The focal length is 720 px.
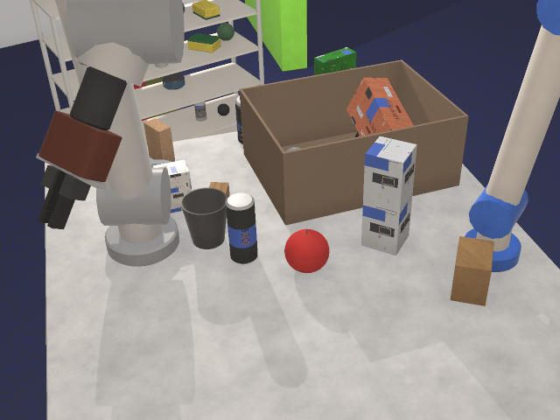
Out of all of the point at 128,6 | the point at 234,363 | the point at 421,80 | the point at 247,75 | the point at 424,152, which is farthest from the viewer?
the point at 247,75

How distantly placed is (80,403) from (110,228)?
0.41 m

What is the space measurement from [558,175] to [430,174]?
1.40 m

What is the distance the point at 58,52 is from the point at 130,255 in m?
1.19

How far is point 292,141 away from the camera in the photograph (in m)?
1.72

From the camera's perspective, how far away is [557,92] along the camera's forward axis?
1120 millimetres

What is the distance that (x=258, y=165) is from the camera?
158.1cm

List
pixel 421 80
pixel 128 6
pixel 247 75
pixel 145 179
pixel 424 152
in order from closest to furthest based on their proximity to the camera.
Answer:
pixel 128 6, pixel 145 179, pixel 424 152, pixel 421 80, pixel 247 75

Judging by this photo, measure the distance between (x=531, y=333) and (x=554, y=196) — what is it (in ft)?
5.03

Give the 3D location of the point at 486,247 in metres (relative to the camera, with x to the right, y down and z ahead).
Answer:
(0.362, 0.065, 1.260)

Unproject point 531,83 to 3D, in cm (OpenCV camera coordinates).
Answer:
(39.2, -19.7, 112.1)

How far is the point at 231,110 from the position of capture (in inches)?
114.17

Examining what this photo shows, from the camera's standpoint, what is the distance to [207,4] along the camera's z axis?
2.59m

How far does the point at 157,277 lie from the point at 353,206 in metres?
0.43

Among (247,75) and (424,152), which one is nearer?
(424,152)

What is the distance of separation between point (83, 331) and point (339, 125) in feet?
2.65

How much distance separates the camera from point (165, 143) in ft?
5.38

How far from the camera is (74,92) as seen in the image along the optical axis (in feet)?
8.02

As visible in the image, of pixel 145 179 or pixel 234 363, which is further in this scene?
pixel 145 179

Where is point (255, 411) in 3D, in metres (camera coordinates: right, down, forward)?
(-0.036, 0.305, 1.088)

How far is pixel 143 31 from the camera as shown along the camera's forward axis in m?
0.82

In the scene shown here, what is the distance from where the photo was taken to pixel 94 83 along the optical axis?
2.804 feet
